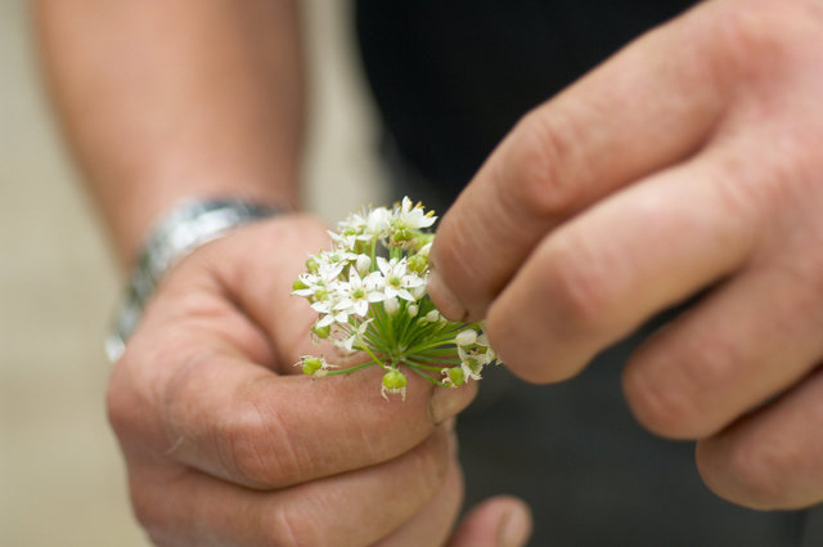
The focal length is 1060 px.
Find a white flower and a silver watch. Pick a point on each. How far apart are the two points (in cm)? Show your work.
White flower: at (356, 294), depth ≈ 22.6 cm
Silver watch: at (174, 249), depth ≈ 32.7 cm
Offset in the image plane ≈ 6.3 cm
Depth offset = 32.7 - 22.6 = 10.1 cm
Straight-line distance = √(offset in the image plane² + depth offset²) = √(6.3² + 10.1²) = 11.9 cm
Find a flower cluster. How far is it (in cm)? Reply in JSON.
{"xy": [387, 303], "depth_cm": 22.8}
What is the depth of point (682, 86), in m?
0.190
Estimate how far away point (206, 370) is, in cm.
25.1
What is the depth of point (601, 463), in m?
0.405
